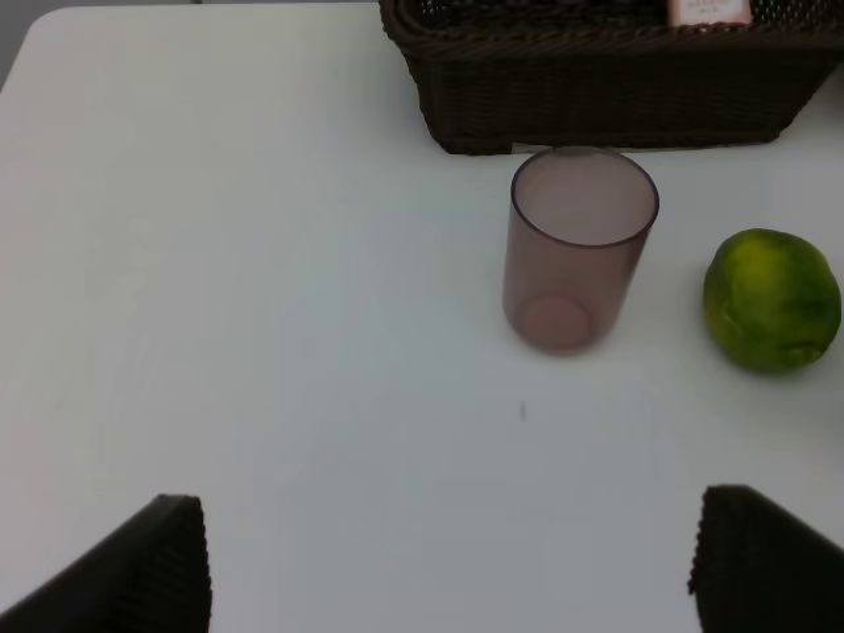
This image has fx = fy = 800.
Question: Moving the center of a region of interest from the mauve cup over to the green fruit at (772, 296), is the horizontal move to the left or right? Answer in JSON.
Answer: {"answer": "right"}

Question: Assuming the lens faces north, is the green fruit at (772, 296) east or west of the mauve cup? Answer in JSON.
Answer: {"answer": "east"}

